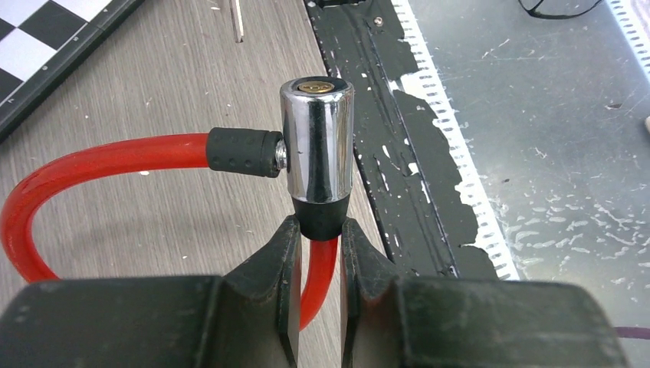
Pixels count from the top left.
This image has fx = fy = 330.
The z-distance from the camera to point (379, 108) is 0.354 m.
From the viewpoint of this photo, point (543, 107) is 0.406 m away.
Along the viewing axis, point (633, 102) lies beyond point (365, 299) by 0.374 m.
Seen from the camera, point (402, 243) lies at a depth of 0.320 m.
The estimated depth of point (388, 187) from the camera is 0.332 m.
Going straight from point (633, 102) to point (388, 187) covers 0.390 m.
